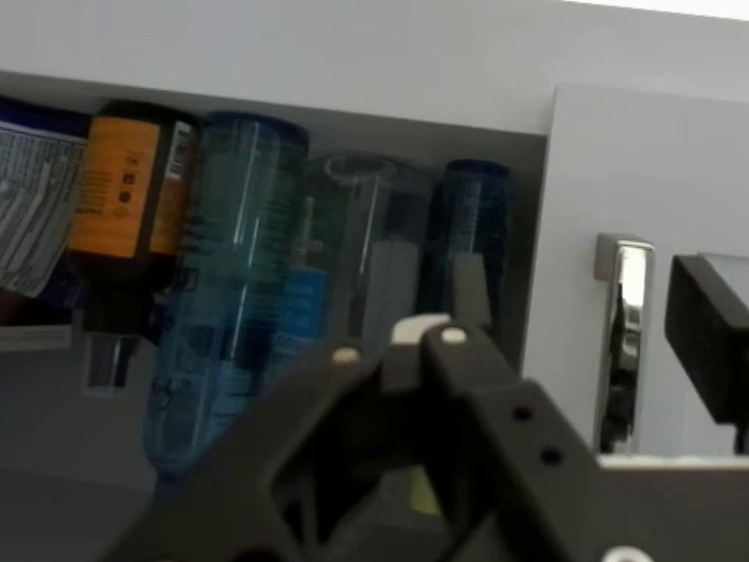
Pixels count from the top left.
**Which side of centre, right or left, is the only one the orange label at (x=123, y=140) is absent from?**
right

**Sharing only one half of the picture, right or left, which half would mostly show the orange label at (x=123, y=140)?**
left

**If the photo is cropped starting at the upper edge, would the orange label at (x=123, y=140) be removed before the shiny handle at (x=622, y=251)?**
yes

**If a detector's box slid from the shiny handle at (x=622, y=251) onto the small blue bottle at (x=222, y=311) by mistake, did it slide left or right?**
left

